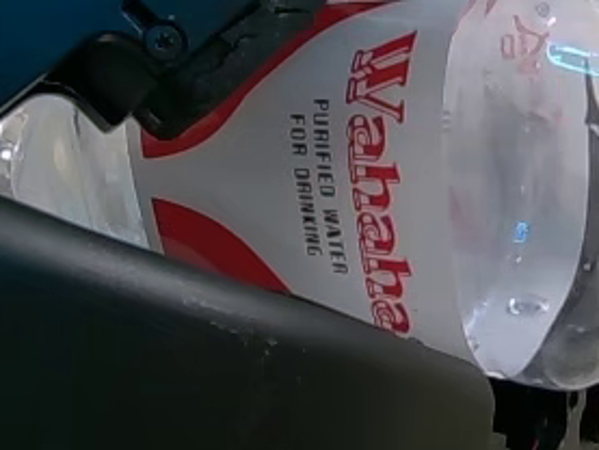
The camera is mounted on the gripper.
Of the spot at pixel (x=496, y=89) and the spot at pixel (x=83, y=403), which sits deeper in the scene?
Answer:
the spot at pixel (x=496, y=89)
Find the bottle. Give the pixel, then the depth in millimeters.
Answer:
(x=589, y=174), 91 millimeters
